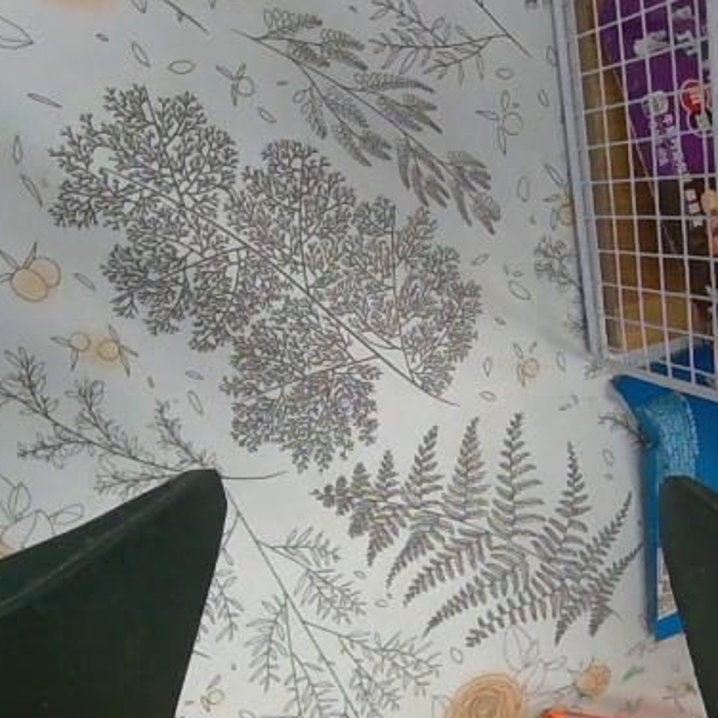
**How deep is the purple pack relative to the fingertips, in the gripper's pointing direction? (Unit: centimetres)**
Moving straight along its axis, the tool tip reaches the level of the purple pack after 15.4 cm.

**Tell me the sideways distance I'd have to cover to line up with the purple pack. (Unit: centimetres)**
Measured sideways from the fingers, the position of the purple pack is 6.9 cm to the right.

